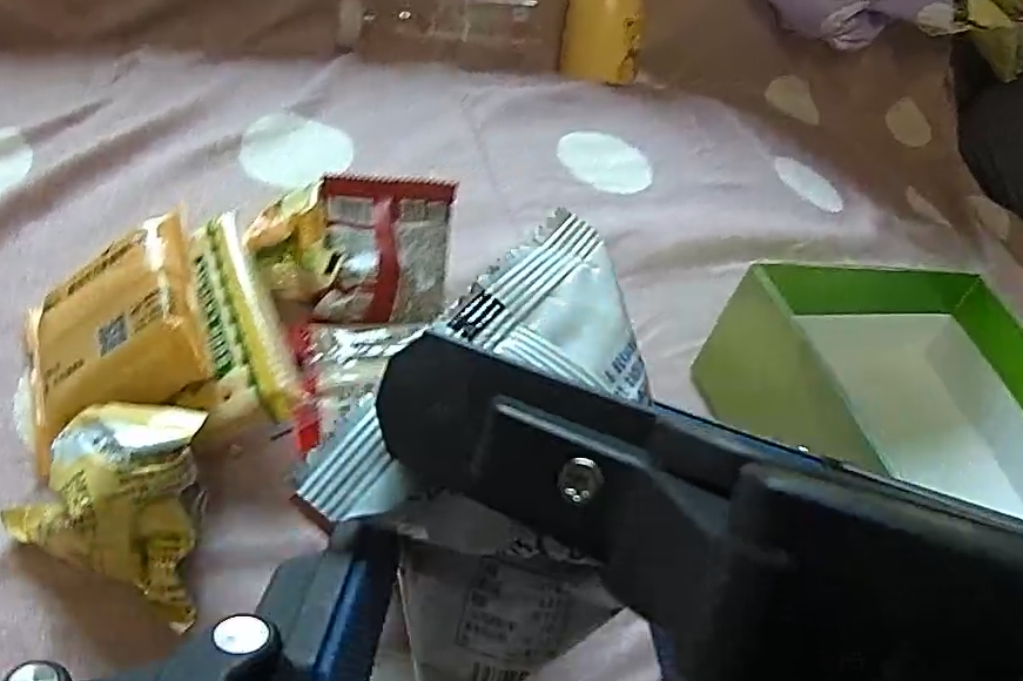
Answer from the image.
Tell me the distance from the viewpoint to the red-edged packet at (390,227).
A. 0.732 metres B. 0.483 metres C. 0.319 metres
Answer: C. 0.319 metres
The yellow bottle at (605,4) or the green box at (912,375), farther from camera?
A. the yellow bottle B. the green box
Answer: A. the yellow bottle
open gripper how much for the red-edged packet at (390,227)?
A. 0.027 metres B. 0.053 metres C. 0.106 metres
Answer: B. 0.053 metres
